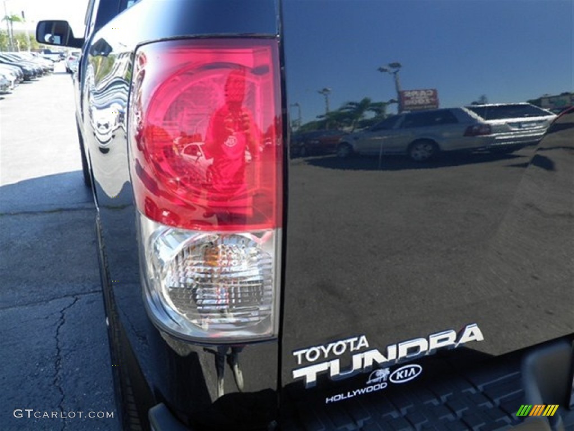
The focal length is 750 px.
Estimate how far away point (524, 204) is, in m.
1.224
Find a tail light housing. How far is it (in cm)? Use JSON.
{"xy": [208, 186], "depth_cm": 104.1}
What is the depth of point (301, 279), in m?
1.107
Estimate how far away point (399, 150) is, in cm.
111.5
